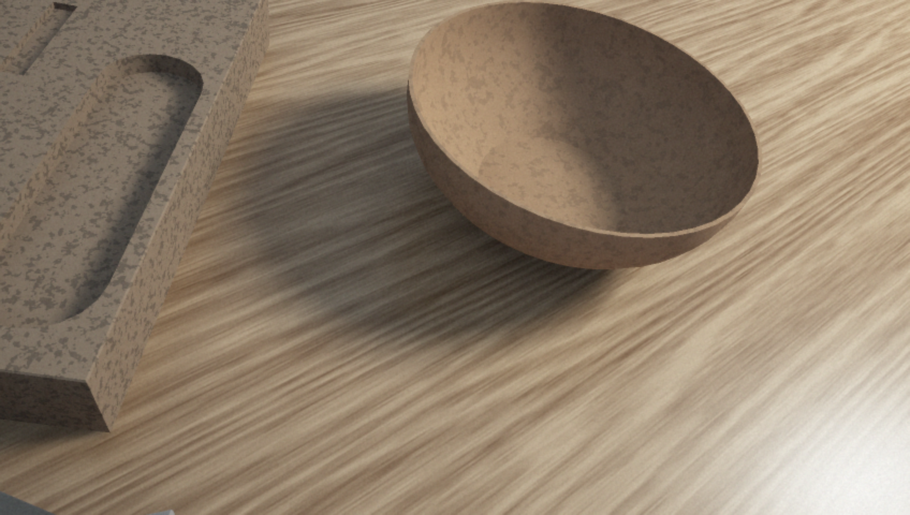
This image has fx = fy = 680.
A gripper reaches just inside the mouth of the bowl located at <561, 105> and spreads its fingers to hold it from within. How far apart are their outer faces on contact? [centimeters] About 13.9 cm.
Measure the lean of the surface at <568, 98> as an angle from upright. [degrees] About 52°.
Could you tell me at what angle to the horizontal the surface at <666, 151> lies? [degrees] About 44°.
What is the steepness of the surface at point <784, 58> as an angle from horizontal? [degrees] About 0°.
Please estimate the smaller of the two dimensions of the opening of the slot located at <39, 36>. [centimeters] About 1.0 cm.
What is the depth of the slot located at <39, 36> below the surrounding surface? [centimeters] About 0.3 cm.
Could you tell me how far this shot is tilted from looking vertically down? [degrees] About 41°.
